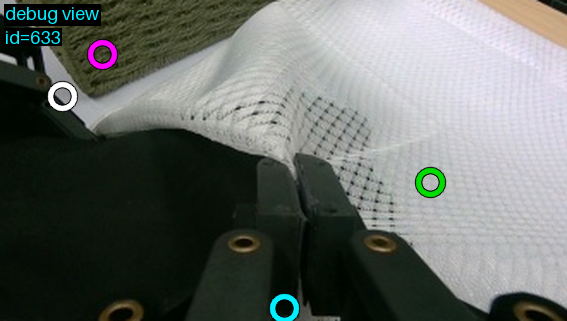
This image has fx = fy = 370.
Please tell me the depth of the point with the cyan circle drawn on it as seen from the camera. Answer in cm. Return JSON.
{"result_cm": 8}

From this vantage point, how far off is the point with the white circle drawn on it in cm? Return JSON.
{"result_cm": 28}

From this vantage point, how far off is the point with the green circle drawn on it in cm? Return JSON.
{"result_cm": 25}

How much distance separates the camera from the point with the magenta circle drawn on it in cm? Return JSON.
{"result_cm": 26}

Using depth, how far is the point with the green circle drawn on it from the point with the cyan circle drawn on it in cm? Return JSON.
{"result_cm": 20}

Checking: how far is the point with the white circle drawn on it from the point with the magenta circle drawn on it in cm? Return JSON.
{"result_cm": 5}

